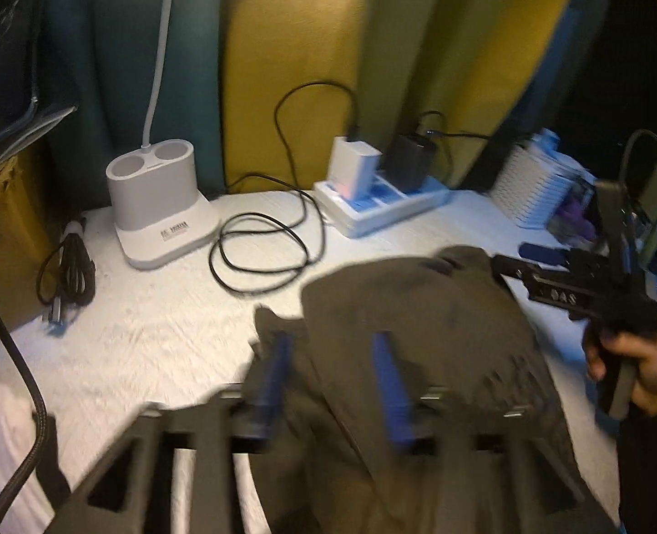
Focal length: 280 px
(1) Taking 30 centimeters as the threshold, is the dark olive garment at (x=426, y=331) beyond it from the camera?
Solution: No.
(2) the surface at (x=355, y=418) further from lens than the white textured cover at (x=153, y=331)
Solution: No.
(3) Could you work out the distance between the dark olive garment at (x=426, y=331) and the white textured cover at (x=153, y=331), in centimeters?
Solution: 21.2 centimeters.
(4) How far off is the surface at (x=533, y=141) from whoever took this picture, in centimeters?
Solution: 31.2 centimeters.
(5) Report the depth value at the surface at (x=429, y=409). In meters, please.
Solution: 0.071 meters.
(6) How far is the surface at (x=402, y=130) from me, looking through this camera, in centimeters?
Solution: 30.5 centimeters.
